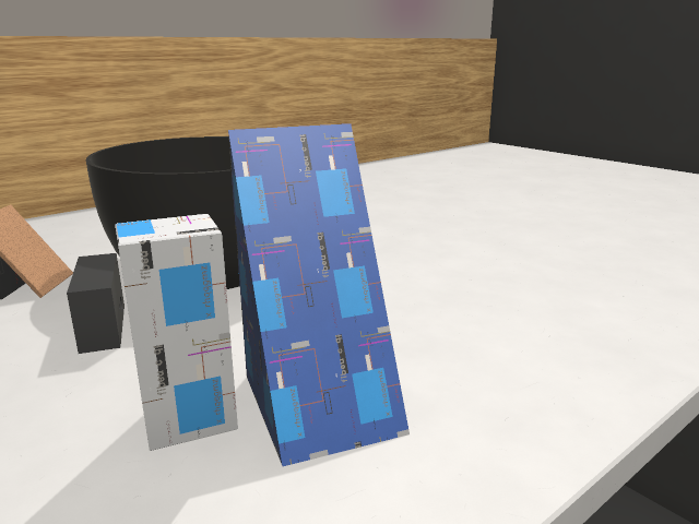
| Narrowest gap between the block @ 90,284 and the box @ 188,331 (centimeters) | 10.4 cm |
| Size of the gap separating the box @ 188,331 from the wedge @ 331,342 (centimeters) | 1.8 cm |
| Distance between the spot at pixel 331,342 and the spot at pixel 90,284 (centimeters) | 22.3 cm |
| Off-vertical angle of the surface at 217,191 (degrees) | 1 deg |
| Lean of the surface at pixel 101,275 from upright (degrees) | 90 deg |
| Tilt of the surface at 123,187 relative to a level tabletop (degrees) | 89 deg |
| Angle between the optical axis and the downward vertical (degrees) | 69 deg |
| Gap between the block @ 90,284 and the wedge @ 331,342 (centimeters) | 12.0 cm |
